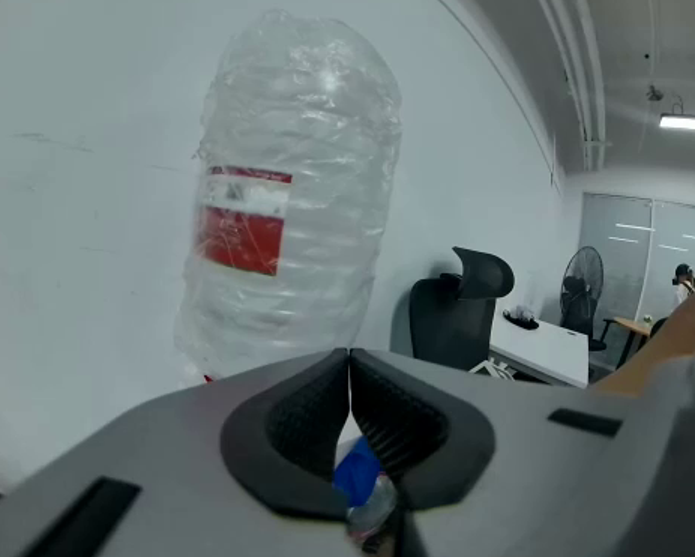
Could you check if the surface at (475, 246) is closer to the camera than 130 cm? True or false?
True.
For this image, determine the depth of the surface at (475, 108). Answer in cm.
Looks like 69.9 cm.
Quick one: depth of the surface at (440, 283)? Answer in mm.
Depth: 687 mm.
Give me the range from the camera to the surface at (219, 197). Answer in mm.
Close to 190 mm.
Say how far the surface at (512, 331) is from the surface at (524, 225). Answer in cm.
Straight line: 74.1 cm.
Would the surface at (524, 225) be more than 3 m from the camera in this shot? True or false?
False.
